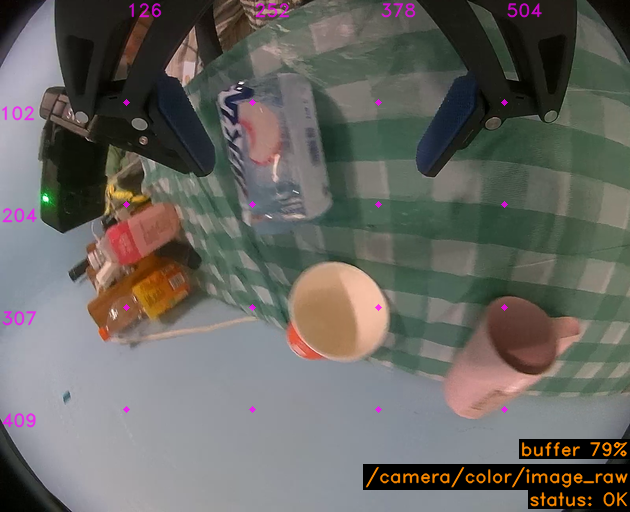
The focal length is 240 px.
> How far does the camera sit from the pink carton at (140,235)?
about 349 millimetres
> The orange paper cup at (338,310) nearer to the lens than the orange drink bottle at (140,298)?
yes
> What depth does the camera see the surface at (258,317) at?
about 404 millimetres
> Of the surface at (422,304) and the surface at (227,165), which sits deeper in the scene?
the surface at (227,165)
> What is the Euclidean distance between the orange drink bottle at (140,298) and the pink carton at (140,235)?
about 141 millimetres
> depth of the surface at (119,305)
about 375 millimetres
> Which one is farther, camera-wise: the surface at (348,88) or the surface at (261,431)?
the surface at (261,431)
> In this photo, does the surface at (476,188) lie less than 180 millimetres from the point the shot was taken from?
yes
